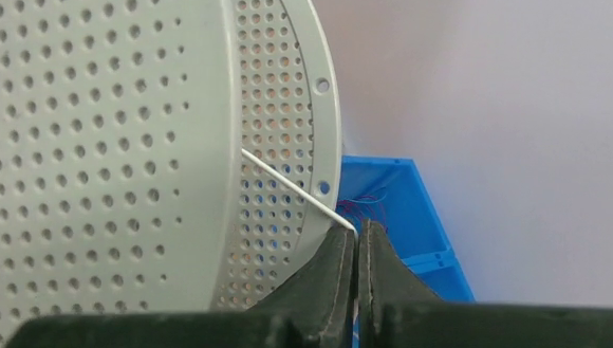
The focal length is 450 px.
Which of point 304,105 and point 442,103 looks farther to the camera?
point 442,103

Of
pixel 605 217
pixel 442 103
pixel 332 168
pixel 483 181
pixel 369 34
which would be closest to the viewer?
pixel 332 168

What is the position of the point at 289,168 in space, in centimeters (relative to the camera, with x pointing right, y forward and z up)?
(-0.6, 16.0, 0.2)

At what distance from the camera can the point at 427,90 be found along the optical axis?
64.3 centimetres

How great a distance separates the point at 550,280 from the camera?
0.519 meters

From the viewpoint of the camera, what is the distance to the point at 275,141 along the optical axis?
160 mm

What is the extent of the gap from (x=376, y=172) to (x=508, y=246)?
19.9 cm

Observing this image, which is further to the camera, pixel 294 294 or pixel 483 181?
pixel 483 181

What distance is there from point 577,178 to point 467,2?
0.273 m

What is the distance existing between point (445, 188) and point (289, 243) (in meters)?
0.511

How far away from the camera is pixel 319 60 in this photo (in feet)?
0.490

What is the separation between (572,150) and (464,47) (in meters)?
0.201

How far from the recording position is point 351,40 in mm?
754

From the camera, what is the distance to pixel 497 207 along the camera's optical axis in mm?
569

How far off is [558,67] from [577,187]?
14.3cm

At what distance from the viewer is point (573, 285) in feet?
1.635

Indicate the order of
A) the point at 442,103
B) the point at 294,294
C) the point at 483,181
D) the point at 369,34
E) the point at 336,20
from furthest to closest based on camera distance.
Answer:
1. the point at 336,20
2. the point at 369,34
3. the point at 442,103
4. the point at 483,181
5. the point at 294,294

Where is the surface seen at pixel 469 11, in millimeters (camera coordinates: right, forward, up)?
(219, 589, 218)

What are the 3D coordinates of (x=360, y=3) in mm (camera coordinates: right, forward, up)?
(90, 735, 277)

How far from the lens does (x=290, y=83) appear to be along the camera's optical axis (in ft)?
0.509

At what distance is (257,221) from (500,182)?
19.04 inches

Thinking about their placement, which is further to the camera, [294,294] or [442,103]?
[442,103]

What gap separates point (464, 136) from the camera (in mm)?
601
